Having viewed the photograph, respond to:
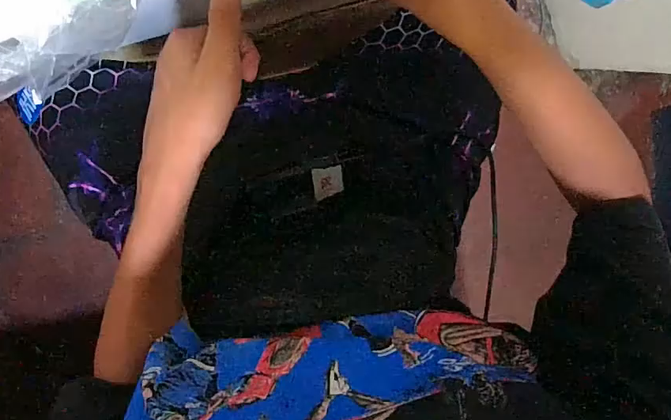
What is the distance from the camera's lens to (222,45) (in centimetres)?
27.1

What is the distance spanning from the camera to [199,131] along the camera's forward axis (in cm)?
27.9

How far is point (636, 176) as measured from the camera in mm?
325

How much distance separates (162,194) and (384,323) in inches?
7.19

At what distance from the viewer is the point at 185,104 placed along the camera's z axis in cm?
27.3

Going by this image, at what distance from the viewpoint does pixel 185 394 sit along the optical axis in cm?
29.0

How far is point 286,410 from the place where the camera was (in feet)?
0.844

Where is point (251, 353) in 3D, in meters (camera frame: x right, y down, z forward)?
(-0.056, 0.099, 0.320)

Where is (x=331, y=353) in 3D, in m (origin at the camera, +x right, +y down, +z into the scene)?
(-0.001, 0.091, 0.302)

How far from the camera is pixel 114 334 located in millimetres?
321

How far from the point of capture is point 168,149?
279 millimetres

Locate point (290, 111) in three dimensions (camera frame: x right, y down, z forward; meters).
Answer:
(-0.045, -0.100, 0.485)

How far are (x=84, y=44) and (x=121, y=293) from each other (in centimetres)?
17.5

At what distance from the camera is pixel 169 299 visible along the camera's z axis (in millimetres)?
345
